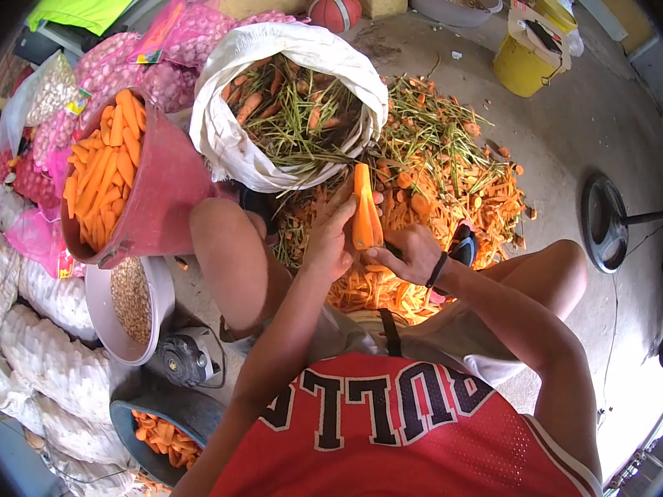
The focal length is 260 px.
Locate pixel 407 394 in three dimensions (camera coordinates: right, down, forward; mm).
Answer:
(97, 188, 281)

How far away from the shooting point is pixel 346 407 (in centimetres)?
28.2

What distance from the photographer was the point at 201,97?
1.484 ft

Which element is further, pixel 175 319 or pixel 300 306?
pixel 175 319

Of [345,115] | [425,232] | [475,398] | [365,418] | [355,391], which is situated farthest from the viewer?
[345,115]

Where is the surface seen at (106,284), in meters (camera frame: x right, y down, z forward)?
(-1.146, 0.172, 0.912)

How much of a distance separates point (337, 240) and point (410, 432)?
0.849ft

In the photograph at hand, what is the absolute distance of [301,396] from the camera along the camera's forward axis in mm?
282

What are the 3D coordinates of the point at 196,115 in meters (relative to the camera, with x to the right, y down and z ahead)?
(-0.327, -0.322, 0.494)

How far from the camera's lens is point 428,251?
1.123ft

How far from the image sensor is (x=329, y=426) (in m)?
0.251

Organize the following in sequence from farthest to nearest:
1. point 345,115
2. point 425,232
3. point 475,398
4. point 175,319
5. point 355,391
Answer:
point 175,319, point 345,115, point 425,232, point 355,391, point 475,398

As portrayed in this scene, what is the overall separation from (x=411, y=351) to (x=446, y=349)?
0.062 metres

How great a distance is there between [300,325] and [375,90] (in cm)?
52.1

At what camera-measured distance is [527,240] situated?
2.643ft

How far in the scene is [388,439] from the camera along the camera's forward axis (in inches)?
8.84

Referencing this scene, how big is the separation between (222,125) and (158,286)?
1.982ft

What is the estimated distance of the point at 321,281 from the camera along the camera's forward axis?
35.4 cm

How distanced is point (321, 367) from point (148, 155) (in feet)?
1.620

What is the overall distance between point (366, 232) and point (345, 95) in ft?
1.608

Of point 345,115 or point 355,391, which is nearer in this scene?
point 355,391

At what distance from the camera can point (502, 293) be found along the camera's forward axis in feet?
0.928

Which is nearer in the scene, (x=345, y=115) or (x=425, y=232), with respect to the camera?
(x=425, y=232)
